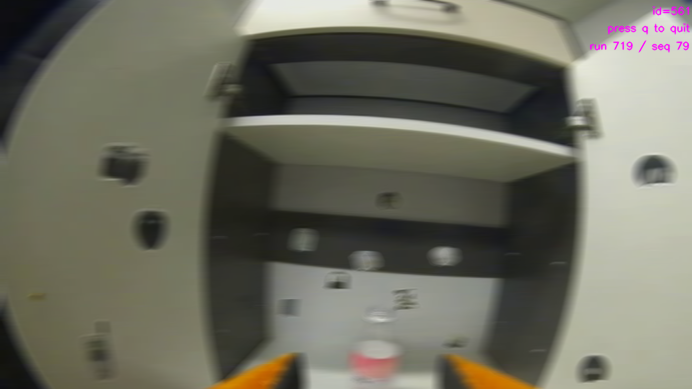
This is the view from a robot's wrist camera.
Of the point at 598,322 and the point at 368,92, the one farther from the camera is the point at 368,92.
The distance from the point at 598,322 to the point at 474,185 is 40 centimetres.
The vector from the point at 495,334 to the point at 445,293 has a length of 15 centimetres.
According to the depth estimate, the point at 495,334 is 44 centimetres from the camera.
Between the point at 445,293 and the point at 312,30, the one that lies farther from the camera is the point at 445,293.
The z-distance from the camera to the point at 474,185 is 55 centimetres.
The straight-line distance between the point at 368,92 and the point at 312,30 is 24 centimetres.
